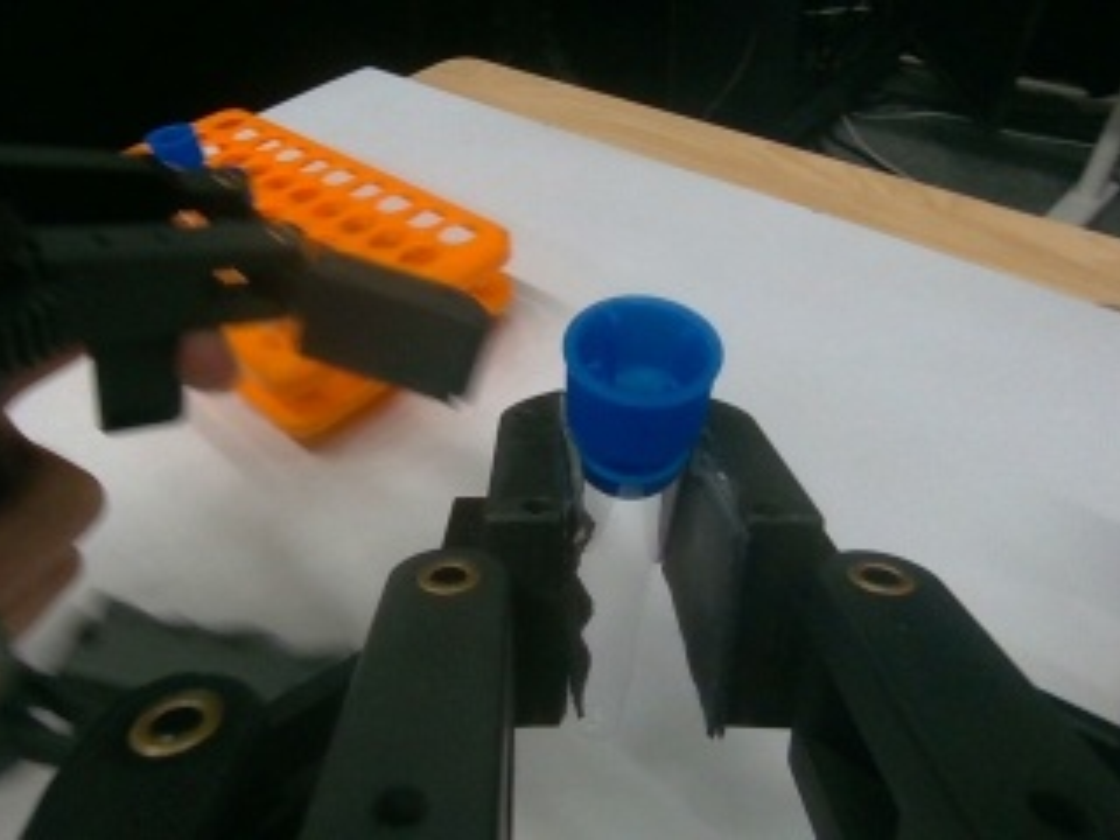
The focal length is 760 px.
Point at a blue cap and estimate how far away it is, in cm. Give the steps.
Position in the image: (642, 348)
Opposite edges: (602, 486), (658, 299)
Size in pixels = √((658 − 602)² + (486 − 299)²) = 195 px
True size ≈ 1.9 cm
Depth = focal length × true size ÷ size in pixels = 760 × 1.9 ÷ 195 = 7.4 cm
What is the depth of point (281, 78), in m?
1.20
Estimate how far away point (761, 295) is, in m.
0.36
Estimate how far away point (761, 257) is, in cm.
38.1
